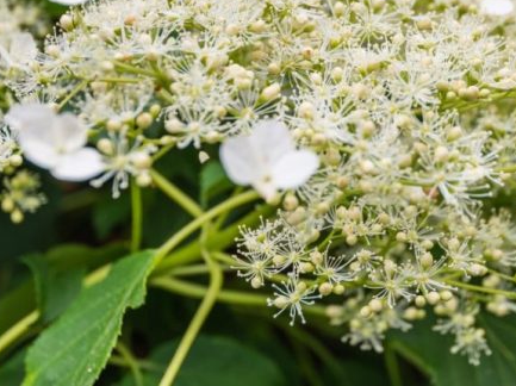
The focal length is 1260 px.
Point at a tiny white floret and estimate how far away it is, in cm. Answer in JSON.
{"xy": [267, 160], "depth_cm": 28.6}
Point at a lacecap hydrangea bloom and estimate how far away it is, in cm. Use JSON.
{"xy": [372, 124], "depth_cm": 30.5}
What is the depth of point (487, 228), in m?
0.334
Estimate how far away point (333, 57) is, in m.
0.325
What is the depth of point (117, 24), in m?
0.326
